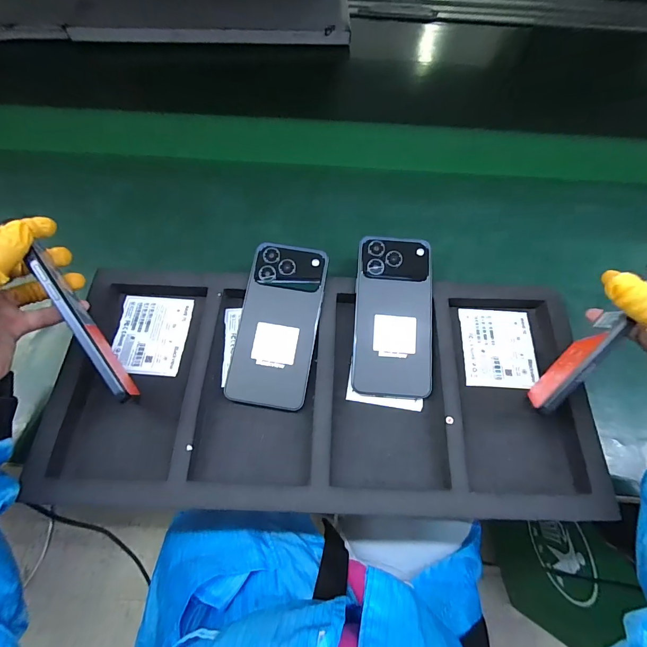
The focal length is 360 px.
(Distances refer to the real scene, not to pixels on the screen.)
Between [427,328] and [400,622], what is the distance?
23.4cm

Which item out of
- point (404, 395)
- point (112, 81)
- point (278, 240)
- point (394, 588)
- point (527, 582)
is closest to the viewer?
point (394, 588)

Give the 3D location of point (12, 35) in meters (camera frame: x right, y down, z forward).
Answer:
(-0.482, -0.446, 0.551)

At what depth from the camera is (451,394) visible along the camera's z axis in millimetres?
325

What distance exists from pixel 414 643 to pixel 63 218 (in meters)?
0.536

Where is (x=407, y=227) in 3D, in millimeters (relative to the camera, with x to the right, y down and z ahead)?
(107, -123, 453)

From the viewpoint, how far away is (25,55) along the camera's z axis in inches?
23.02

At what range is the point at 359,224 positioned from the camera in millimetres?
459

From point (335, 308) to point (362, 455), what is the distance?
0.141m

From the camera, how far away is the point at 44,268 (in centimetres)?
27.0

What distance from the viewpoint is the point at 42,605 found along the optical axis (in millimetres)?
818

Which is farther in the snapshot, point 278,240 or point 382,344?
point 278,240

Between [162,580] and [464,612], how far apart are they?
0.355m

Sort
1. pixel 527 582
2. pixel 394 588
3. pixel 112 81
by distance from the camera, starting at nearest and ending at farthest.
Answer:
pixel 394 588 < pixel 112 81 < pixel 527 582

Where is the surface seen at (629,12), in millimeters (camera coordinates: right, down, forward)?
(559, -568, 650)

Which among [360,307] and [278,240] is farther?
[278,240]

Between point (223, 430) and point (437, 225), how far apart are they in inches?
13.66

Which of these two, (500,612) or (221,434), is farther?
(500,612)

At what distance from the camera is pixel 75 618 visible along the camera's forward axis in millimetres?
791

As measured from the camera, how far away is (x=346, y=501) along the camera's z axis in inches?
11.39

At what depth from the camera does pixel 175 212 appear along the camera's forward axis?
0.449 meters

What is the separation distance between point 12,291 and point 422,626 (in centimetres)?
42.6

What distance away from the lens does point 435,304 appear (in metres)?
0.361
